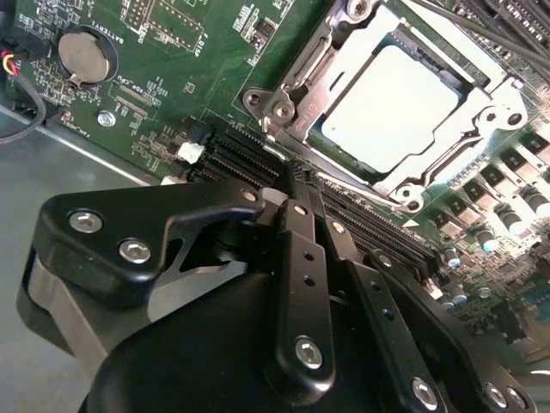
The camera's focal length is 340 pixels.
Prompt: Give me the depth of the spot at pixel [93, 278]. Use cm. Digits only.
Response: 7

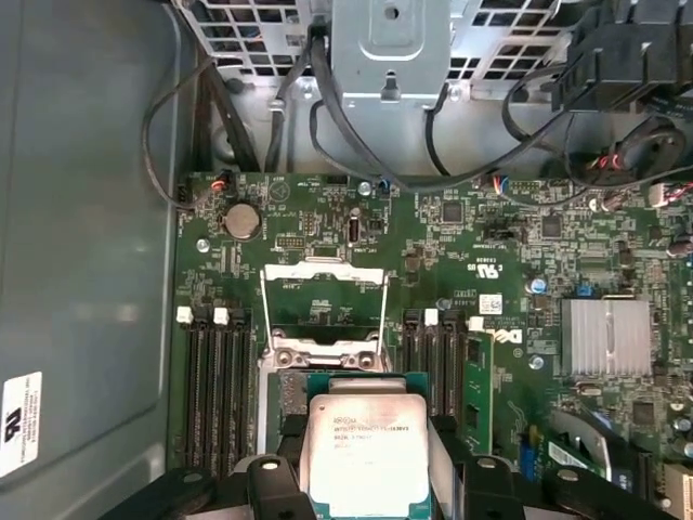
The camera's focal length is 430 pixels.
Prompt: Give me the depth of the spot at pixel [637, 232]. Use cm. Digits only.
Response: 25

